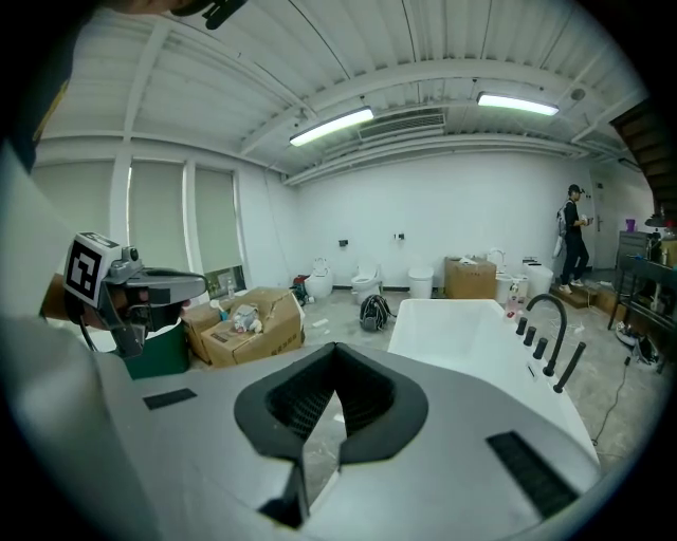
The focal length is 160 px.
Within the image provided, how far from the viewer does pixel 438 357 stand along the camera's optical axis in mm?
1040

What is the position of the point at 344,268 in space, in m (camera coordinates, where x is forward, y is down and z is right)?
(3.492, 0.016, 0.090)

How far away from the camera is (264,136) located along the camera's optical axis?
69.22 inches

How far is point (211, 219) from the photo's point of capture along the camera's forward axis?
2.055 m

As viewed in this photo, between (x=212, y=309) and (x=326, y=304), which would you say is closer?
(x=212, y=309)

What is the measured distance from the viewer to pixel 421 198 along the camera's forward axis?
255.7 cm

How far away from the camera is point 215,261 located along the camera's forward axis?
2.132 meters

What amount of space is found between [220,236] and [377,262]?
2.737 metres

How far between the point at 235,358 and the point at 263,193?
9.527ft

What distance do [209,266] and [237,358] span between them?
1.817 metres

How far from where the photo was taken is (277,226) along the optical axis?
122.64 inches

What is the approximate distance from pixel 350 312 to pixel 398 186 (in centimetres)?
239.6

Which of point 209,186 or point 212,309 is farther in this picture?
point 209,186

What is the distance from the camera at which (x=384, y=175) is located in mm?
2735

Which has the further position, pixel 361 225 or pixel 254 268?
pixel 361 225

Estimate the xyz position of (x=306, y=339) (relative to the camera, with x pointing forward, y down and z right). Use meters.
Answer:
(1.791, 0.854, -0.404)

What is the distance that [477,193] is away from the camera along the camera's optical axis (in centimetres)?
210.6

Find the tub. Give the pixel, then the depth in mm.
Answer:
(465, 328), 1015 mm
